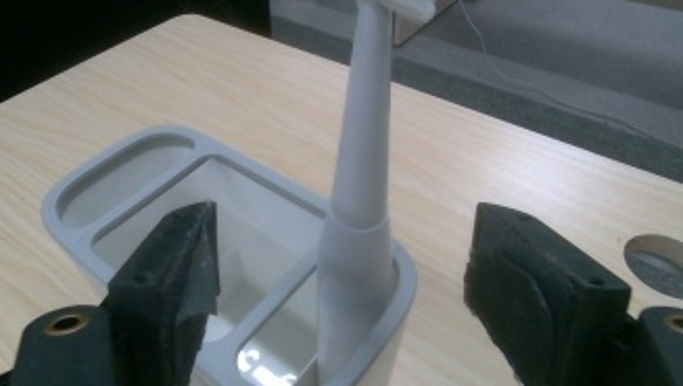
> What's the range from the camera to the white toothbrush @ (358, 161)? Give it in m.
The depth is 0.117 metres.
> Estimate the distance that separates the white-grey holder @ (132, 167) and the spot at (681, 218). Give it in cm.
Somewhere around 35.5 centimetres.
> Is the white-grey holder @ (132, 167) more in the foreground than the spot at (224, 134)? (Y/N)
Y
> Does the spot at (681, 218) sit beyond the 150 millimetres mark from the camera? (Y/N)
Y
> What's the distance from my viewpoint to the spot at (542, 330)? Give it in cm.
Maybe 7.7 centimetres.
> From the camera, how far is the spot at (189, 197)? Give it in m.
Roughly 0.208 metres.
